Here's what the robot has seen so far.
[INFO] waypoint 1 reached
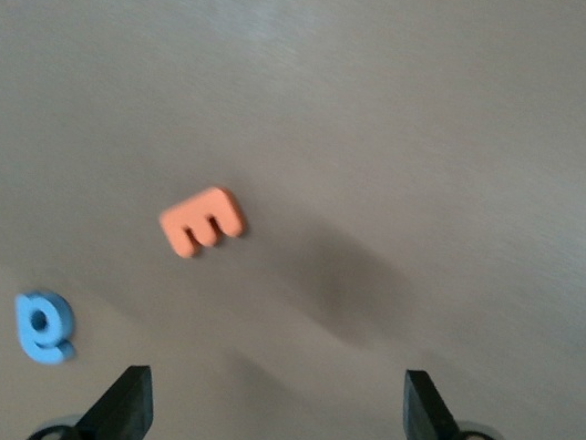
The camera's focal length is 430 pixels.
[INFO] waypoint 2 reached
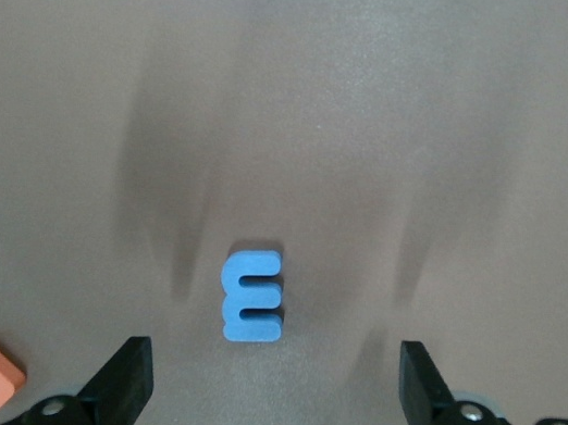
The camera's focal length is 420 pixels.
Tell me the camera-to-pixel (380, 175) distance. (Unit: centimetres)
17.1 cm
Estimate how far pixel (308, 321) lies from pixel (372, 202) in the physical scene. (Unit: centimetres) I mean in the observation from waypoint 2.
5.8 cm
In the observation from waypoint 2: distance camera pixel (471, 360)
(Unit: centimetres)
18.1 cm
